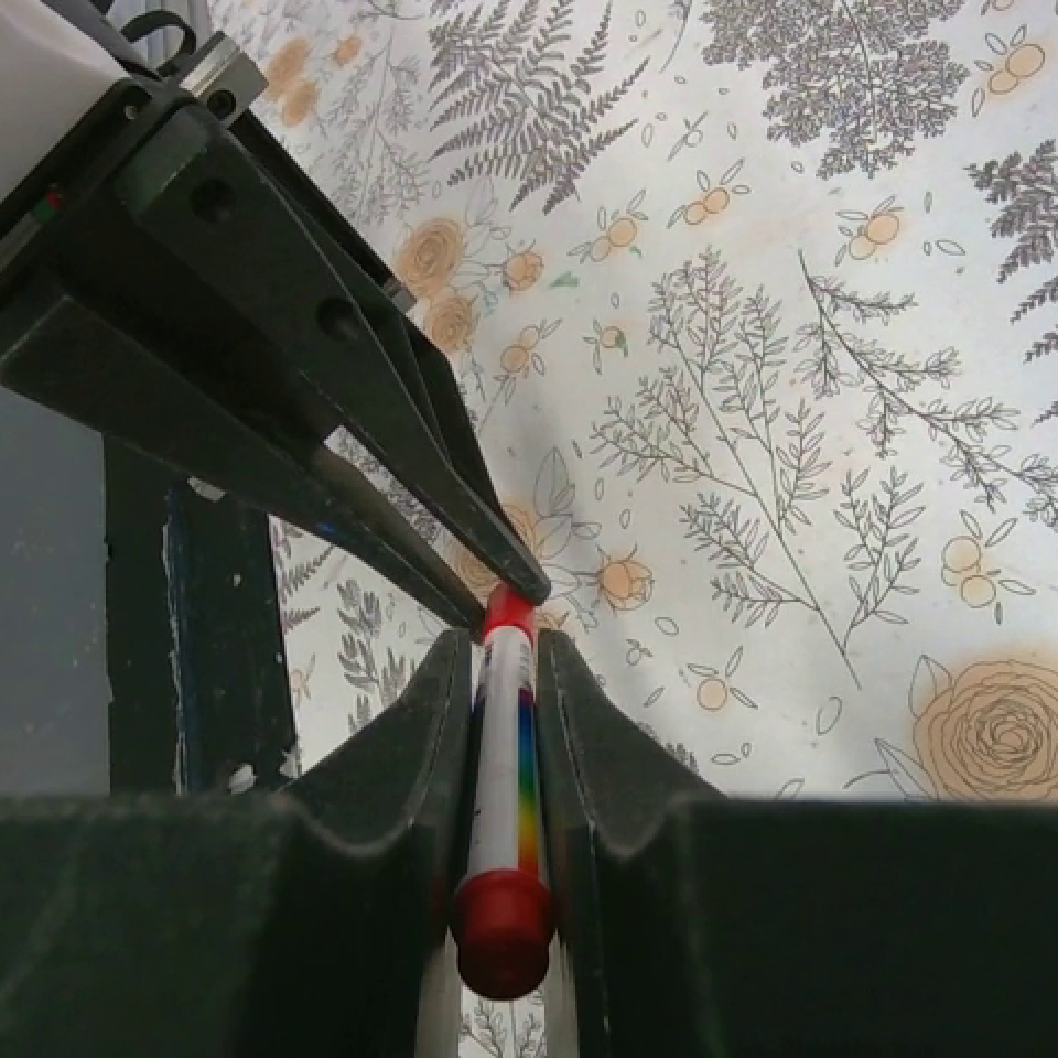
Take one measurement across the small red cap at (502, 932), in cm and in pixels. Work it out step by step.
Actual size ≈ 1.1 cm
Opposite edges: (502, 871), (502, 999)
Apparent size = 999 − 871 = 128 px
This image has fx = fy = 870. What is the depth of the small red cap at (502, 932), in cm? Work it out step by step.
Depth = focal length × actual size ÷ apparent size = 870 × 1.1 ÷ 128 = 7.5 cm
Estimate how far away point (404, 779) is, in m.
0.086
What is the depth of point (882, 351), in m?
0.250
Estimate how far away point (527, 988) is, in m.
0.082
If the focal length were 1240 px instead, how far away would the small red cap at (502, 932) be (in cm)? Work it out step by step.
Depth = focal length × actual size ÷ apparent size = 1240 × 1.1 ÷ 128 = 10.7 cm
